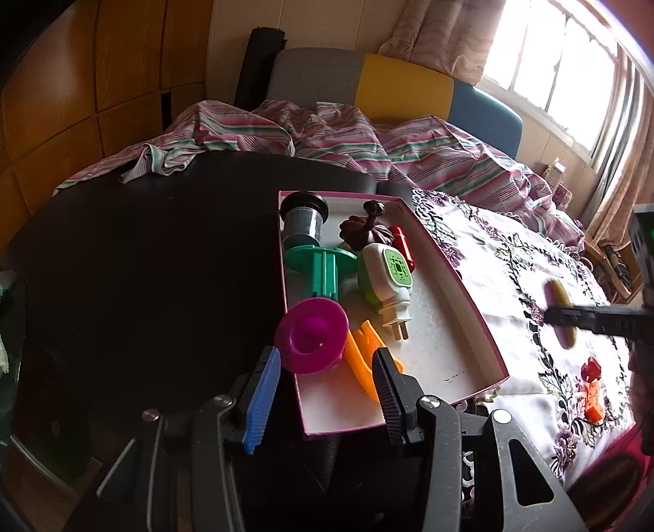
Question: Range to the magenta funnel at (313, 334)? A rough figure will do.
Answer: It's about 17 cm away.

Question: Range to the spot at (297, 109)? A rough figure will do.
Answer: It's about 80 cm away.

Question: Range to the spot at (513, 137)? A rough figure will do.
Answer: It's about 72 cm away.

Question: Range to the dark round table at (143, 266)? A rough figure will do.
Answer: It's about 25 cm away.

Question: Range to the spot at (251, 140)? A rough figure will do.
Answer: It's about 56 cm away.

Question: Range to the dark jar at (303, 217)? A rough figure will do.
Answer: It's about 26 cm away.

